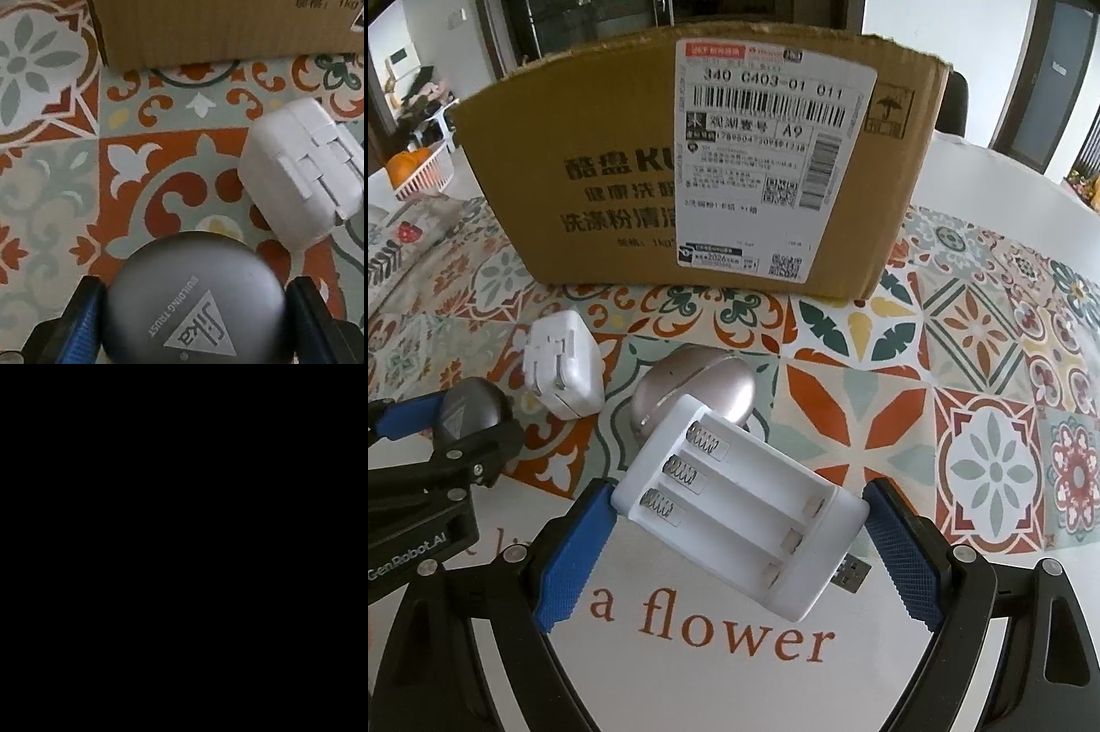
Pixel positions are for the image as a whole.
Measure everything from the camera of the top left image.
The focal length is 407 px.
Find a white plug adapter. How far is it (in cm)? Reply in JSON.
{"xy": [303, 174], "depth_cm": 12.4}
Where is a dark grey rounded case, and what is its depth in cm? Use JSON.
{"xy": [201, 322], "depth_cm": 10.0}
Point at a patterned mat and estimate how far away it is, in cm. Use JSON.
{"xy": [3, 131], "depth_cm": 17.8}
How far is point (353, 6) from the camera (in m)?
0.161
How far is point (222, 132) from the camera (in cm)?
18.1
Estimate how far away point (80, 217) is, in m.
0.163
